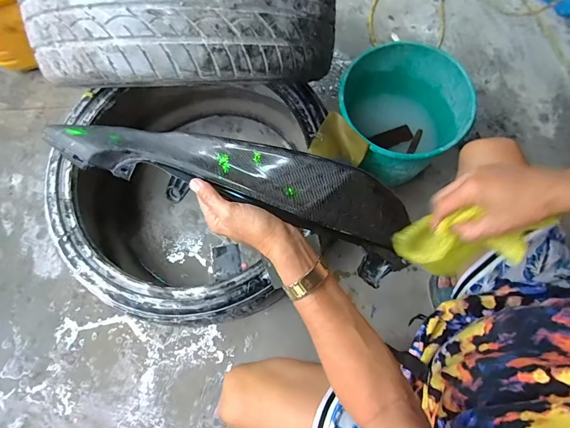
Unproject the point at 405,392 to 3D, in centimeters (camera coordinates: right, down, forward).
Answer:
(12.9, 19.2, 36.8)

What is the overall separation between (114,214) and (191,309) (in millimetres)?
422

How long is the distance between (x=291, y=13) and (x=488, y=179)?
39.9 centimetres

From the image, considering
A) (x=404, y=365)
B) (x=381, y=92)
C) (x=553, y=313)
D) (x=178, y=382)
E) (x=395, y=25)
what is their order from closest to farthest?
(x=553, y=313)
(x=404, y=365)
(x=178, y=382)
(x=381, y=92)
(x=395, y=25)

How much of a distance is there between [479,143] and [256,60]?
0.415m

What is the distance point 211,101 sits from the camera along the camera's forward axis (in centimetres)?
99.8

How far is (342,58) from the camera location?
40.92 inches

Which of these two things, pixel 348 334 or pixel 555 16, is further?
pixel 555 16

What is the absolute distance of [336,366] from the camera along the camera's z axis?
373 millimetres

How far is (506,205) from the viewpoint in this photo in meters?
0.356

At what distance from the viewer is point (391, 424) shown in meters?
0.328

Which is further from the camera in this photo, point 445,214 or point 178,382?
point 178,382

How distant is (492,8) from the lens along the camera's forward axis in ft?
3.407

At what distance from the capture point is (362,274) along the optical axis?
44.0cm

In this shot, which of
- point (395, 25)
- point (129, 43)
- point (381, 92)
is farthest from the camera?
point (395, 25)

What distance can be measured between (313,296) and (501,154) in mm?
456

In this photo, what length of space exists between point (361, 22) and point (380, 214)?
88.6cm

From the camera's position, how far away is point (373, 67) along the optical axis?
810 millimetres

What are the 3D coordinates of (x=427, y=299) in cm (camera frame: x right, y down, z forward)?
(34.1, 20.5, 81.8)

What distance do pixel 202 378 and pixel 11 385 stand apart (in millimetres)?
465

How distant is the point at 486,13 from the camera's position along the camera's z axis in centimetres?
103.5

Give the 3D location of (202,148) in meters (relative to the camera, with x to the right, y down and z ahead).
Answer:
(-0.096, -0.076, 0.396)

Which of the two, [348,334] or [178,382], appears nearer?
[348,334]
